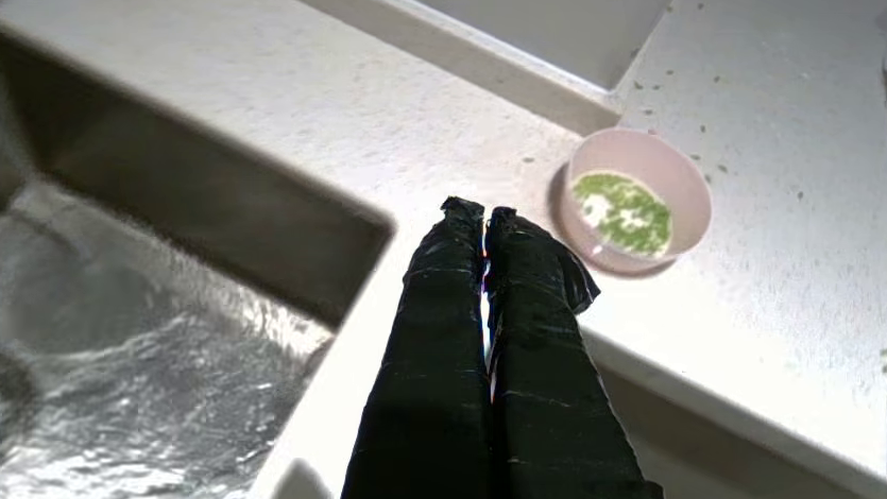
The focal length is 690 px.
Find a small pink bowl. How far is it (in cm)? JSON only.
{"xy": [619, 150], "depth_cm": 56.5}
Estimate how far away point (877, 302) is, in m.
0.576
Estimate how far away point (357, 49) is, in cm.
58.6
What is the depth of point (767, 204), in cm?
60.1
